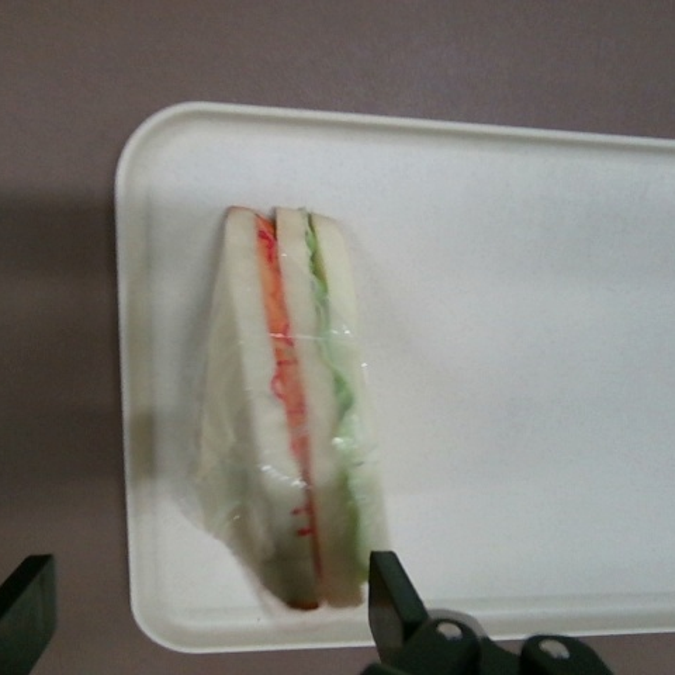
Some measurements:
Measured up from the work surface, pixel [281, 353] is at 0.06 m.
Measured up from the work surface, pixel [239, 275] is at 0.03 m.
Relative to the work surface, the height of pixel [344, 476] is 0.09 m.
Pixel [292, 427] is 0.08 m above the work surface.
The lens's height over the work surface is 0.24 m.
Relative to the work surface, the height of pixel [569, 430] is 0.00 m.
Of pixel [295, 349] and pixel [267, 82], pixel [267, 82] is lower.
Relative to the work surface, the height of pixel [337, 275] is 0.02 m.
